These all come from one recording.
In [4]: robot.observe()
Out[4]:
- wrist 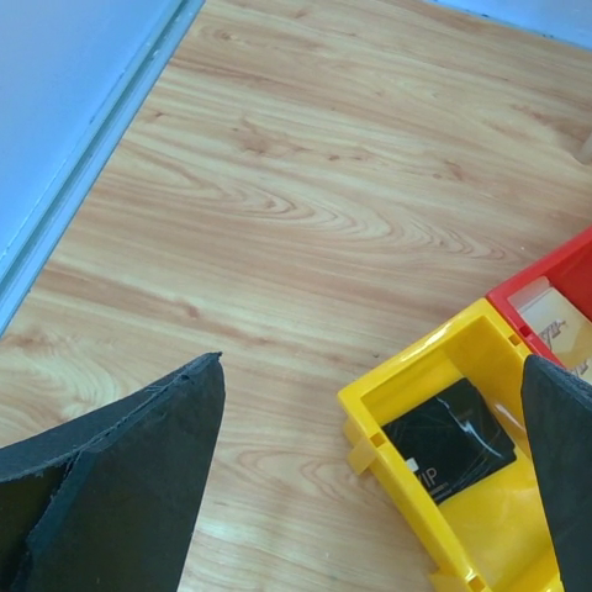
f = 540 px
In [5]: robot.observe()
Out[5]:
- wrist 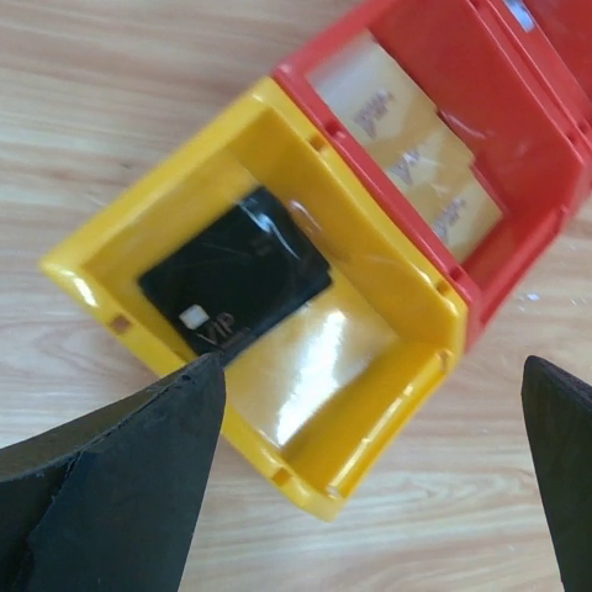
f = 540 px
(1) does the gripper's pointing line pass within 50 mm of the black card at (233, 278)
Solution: no
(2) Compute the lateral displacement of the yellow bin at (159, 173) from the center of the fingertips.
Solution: 83 mm left
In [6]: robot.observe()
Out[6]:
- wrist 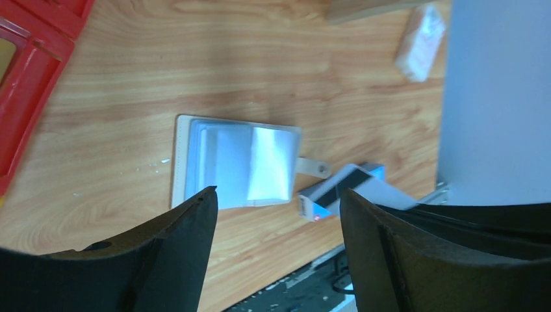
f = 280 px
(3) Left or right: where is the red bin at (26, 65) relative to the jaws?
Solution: left
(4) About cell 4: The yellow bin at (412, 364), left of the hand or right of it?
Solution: right
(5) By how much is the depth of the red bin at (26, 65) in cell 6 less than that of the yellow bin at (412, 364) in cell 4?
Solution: 143 mm
